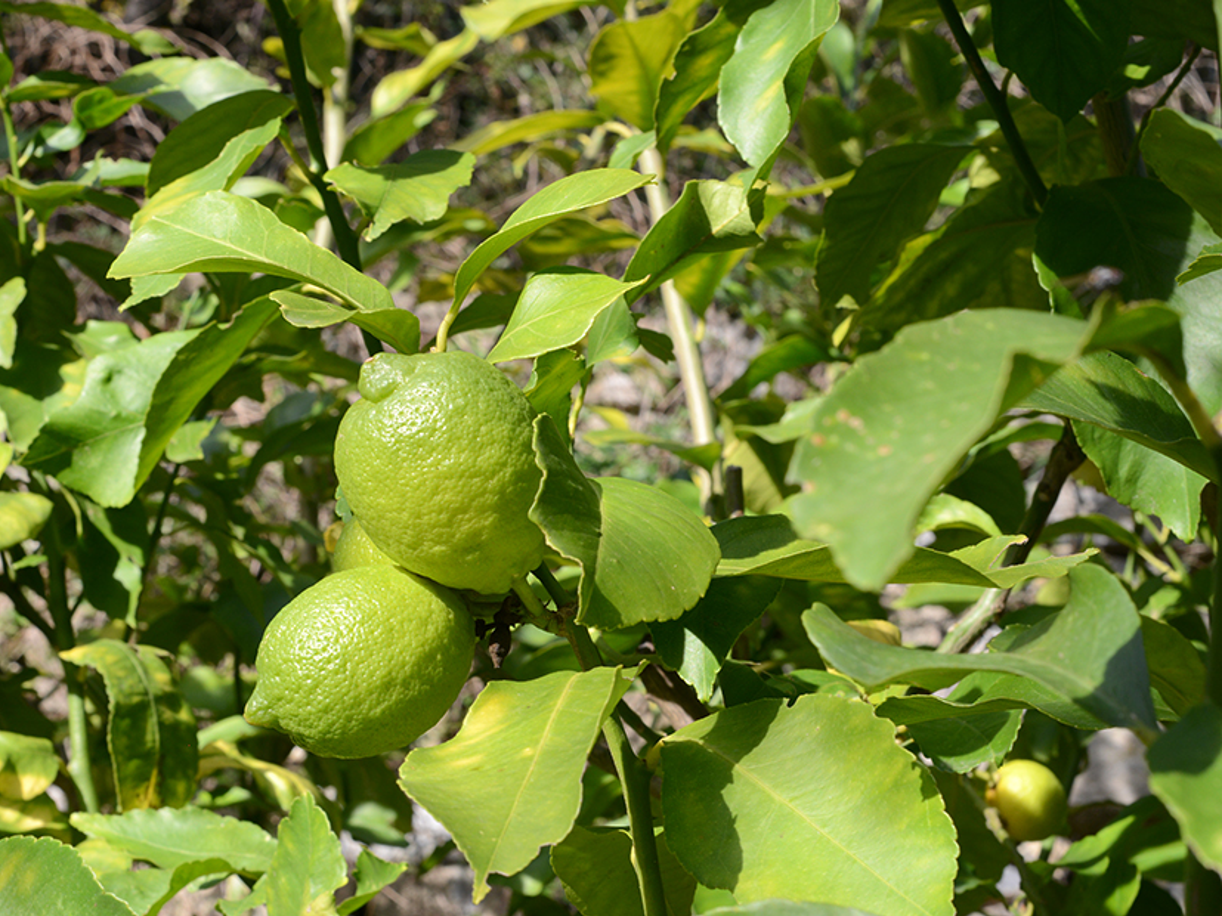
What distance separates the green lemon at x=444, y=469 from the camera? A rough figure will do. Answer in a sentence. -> I'd estimate 424mm.
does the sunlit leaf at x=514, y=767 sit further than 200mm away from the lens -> yes
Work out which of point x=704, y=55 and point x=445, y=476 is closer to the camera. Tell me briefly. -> Closer: point x=445, y=476
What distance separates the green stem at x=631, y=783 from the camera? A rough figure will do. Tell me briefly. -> Estimated at 458mm.
